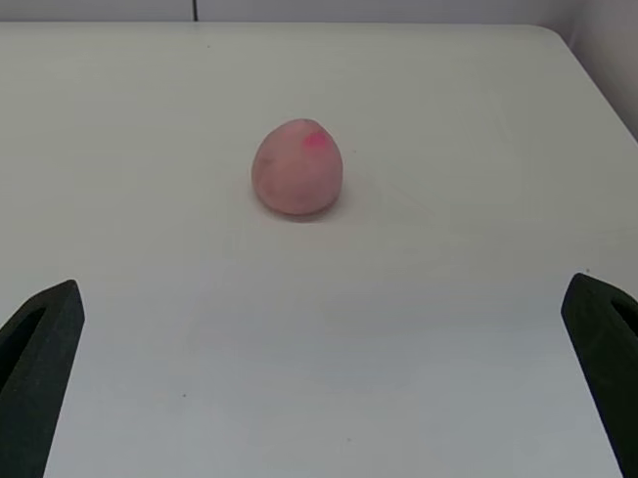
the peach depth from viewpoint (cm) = 39.0
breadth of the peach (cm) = 5.8
